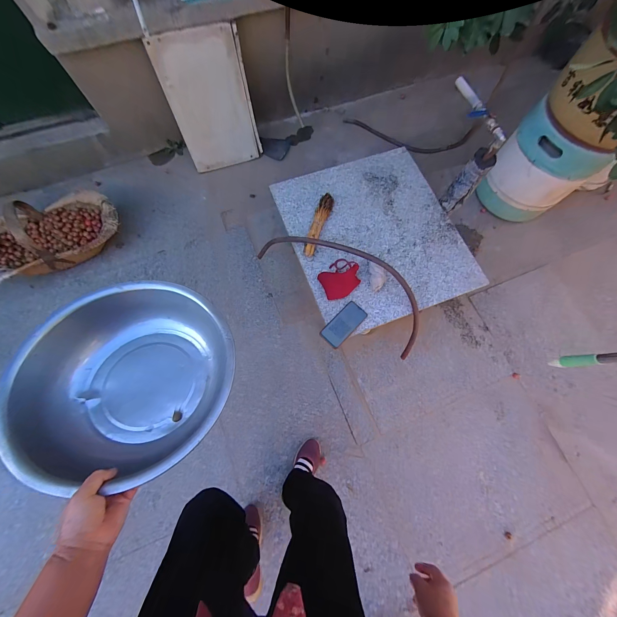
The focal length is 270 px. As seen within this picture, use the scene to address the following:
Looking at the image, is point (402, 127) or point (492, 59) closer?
point (492, 59)

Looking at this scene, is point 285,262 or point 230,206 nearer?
point 285,262

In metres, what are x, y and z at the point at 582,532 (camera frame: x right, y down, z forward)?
(1.144, 0.937, 1.110)

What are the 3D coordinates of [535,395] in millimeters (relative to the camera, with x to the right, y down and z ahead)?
(1064, 409, 1246)

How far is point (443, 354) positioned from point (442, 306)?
246mm

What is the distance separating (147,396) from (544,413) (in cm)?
160.6

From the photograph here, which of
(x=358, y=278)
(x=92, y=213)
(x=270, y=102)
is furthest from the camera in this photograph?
(x=270, y=102)

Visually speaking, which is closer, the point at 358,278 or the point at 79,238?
the point at 358,278

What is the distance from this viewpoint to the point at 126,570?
1025mm

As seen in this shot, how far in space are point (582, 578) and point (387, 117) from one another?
2.76 m

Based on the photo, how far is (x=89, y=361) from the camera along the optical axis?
580 millimetres

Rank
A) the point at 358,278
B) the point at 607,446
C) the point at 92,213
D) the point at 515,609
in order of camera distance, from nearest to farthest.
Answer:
the point at 358,278 < the point at 515,609 < the point at 607,446 < the point at 92,213

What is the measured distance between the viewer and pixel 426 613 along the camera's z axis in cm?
45.0

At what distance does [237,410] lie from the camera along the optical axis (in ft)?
3.86

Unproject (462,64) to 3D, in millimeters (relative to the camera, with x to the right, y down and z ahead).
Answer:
(1019, -1620, 1762)

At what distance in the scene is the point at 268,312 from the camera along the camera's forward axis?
4.429ft

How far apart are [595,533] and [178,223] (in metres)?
2.47

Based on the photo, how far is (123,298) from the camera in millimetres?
604

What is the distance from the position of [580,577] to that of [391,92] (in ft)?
9.18

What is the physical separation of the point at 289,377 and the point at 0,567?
1.32m

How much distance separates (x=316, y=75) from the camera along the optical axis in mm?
1590

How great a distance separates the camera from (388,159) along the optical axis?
1141 millimetres

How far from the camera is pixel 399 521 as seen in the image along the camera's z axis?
42.48 inches
